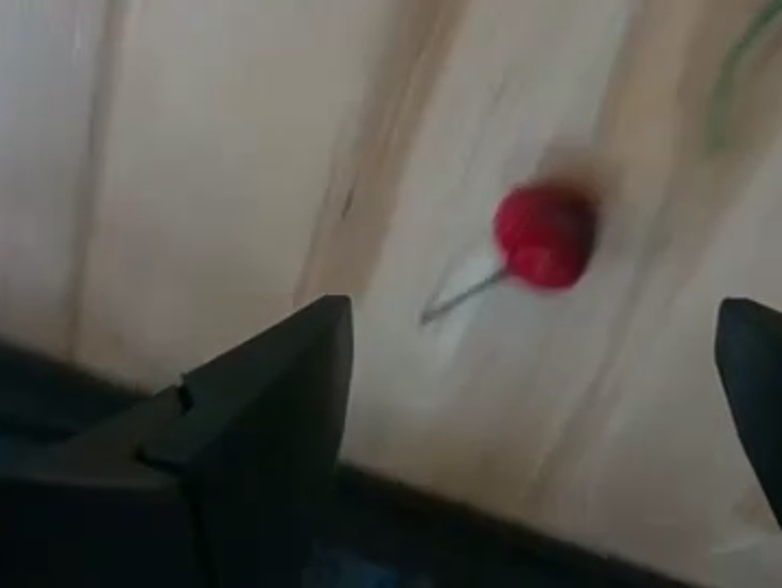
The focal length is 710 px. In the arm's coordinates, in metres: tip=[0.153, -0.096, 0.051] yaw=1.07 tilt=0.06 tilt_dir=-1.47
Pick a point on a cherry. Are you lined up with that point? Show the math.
Cherry: at (542, 232)
Where the gripper would land: (532, 220)
Gap right in the image: about 0.002 m
Gap up in the image: about -0.002 m
Image right, in the arm's axes = (cos(yaw), sin(yaw)) = (cos(1.07), sin(1.07)) = (0.480, 0.877)
Image up, in the arm's axes = (-sin(yaw), cos(yaw)) = (-0.877, 0.480)
Move = gap right * image right + gap up * image up = 0.002 * (0.480, 0.877) + (-0.002) * (-0.877, 0.480) = (0.003, 0.001) m
Target = tip + move = (0.153, -0.096) + (0.003, 0.001) = (0.156, -0.095) m
Length of the move = sqrt(0.003^2 + 0.001^2) = 0.003 m
Lined up (within 0.02 m)? 0.003 < 0.02, so yes
